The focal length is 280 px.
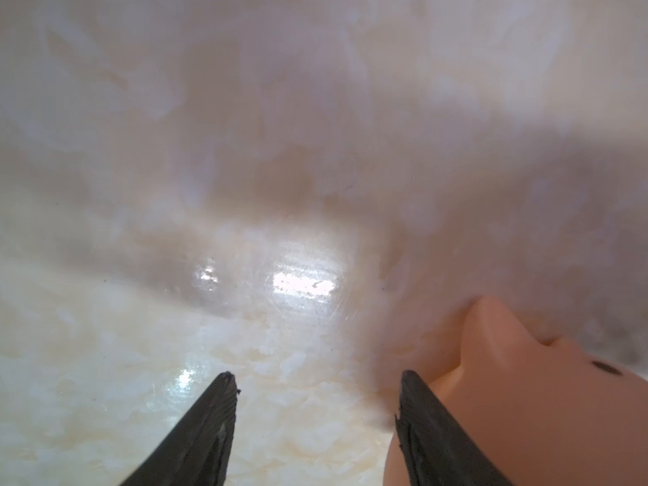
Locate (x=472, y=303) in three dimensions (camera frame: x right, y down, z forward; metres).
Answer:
(0.064, 0.024, 0.125)

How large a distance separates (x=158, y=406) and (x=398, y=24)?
162 millimetres

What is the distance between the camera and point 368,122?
8.4 centimetres

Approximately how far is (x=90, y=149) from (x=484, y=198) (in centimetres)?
12.5

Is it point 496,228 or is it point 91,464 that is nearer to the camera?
point 496,228

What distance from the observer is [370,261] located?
0.350 feet

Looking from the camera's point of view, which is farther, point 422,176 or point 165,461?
point 422,176

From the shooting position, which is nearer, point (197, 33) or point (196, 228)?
point (197, 33)

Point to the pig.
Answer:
(562, 420)

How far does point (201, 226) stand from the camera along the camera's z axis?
9.0cm

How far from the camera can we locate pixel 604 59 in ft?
0.28

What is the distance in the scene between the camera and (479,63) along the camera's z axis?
81mm

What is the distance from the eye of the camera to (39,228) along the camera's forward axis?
8.2cm

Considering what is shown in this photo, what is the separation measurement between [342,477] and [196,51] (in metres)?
0.21

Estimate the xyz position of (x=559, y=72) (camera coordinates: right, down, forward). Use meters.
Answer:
(0.071, -0.049, 0.086)

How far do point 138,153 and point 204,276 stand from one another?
4.2 cm

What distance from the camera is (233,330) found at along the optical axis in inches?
4.41

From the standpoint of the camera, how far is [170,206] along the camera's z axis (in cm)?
8.5
